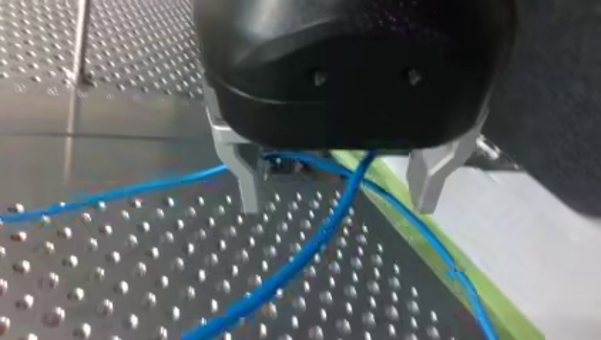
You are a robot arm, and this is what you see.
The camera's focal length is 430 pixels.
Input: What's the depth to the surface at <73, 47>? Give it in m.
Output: Approx. 0.386 m.
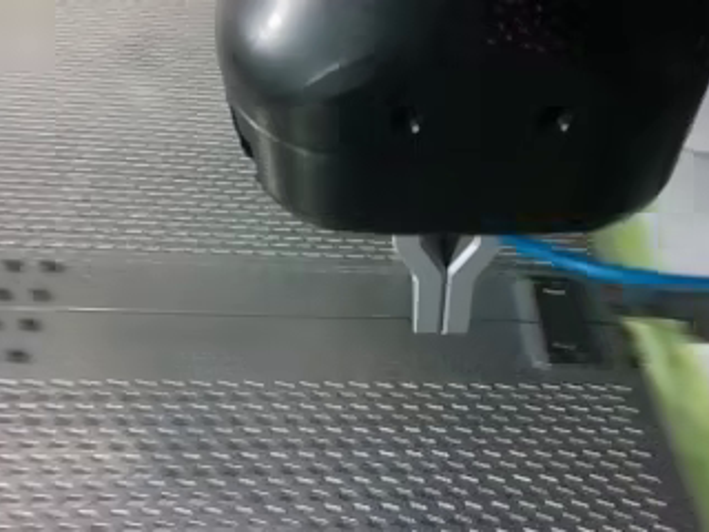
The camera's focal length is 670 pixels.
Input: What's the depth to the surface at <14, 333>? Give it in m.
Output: Approx. 0.537 m.
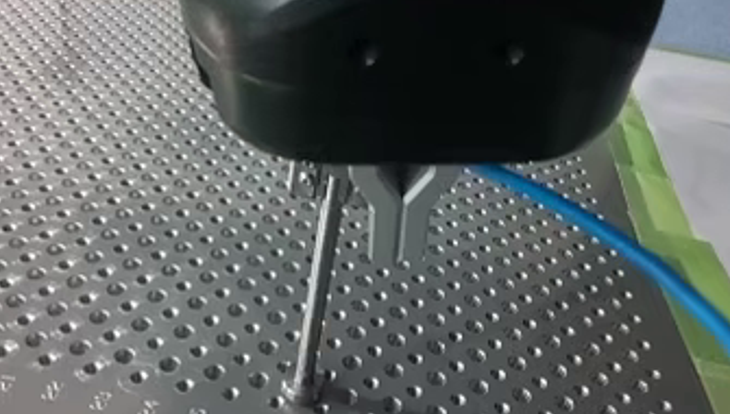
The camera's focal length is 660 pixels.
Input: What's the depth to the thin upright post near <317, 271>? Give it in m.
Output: Approx. 0.250 m.
